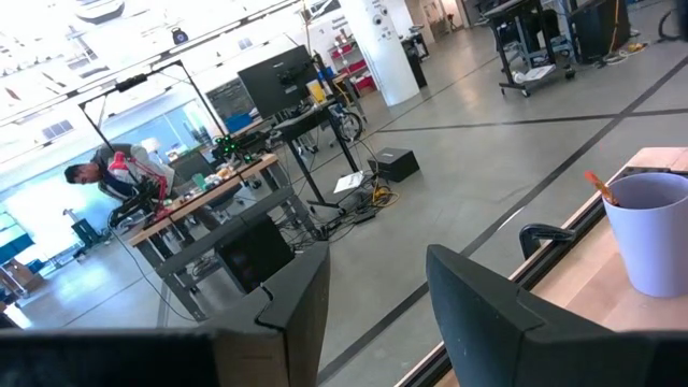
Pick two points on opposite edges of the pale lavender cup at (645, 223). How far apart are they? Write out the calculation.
Real size ≈ 14.4 cm
Edges: (645, 173), (645, 294)
Apparent size = 294 - 173 = 121 px
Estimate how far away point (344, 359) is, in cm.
170.9
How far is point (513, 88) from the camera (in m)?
4.115
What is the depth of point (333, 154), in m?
4.742
